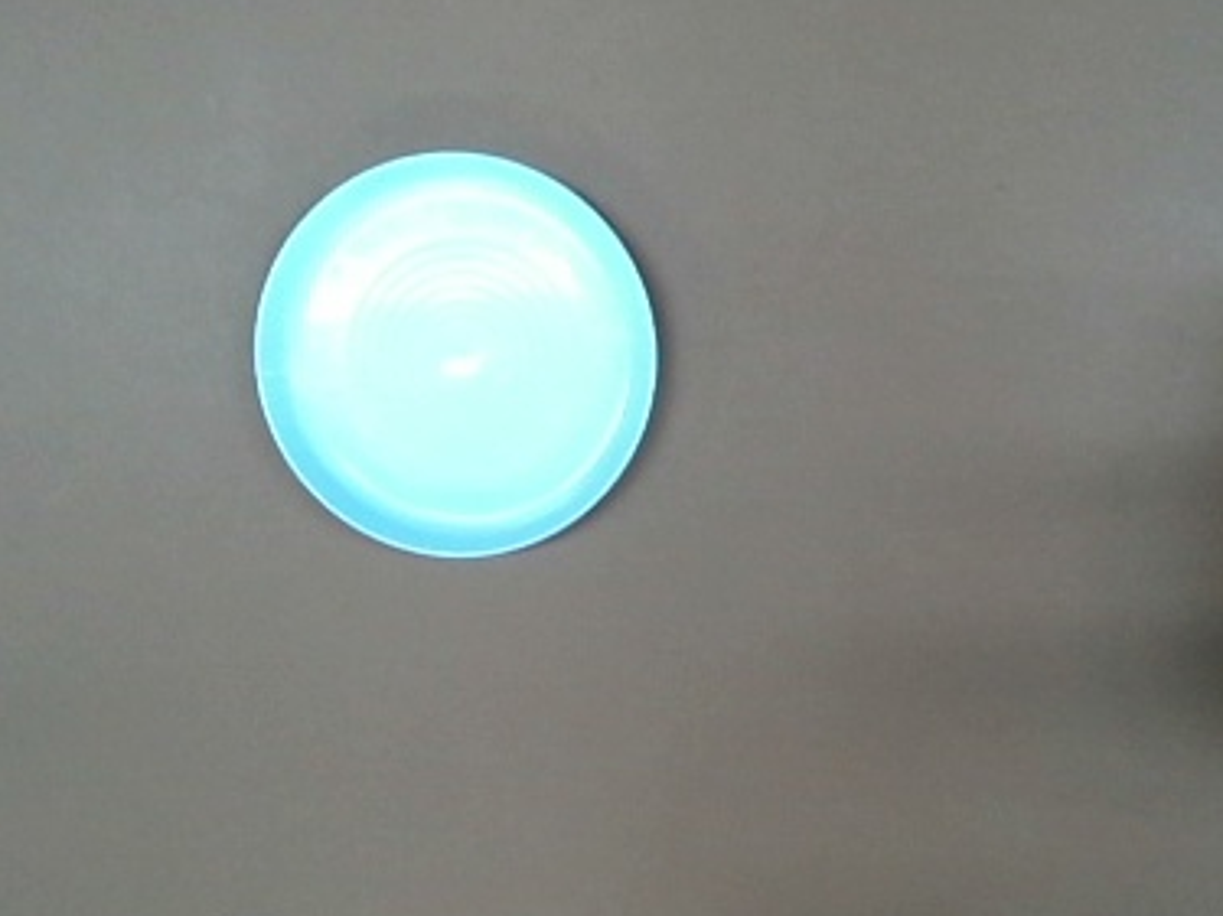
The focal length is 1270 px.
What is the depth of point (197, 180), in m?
0.58
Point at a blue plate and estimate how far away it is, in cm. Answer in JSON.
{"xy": [454, 321], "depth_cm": 58.6}
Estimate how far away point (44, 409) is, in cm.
59.8
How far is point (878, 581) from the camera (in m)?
0.61
